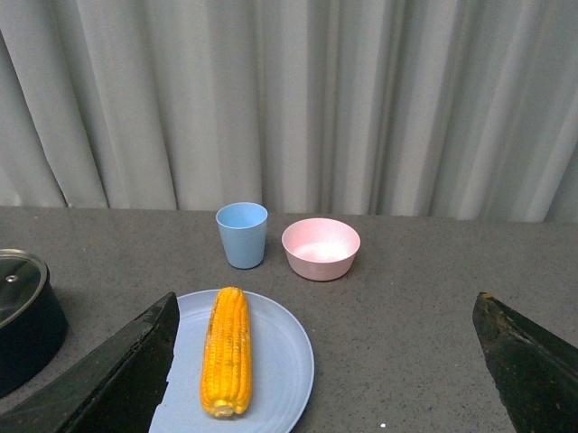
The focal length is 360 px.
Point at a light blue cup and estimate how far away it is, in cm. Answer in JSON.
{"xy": [246, 247], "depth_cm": 53.6}
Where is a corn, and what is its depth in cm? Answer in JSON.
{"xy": [226, 376], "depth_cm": 34.0}
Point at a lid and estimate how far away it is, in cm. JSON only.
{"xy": [23, 271], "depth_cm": 44.1}
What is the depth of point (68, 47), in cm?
59.5
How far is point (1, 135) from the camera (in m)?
0.65
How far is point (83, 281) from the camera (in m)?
0.54
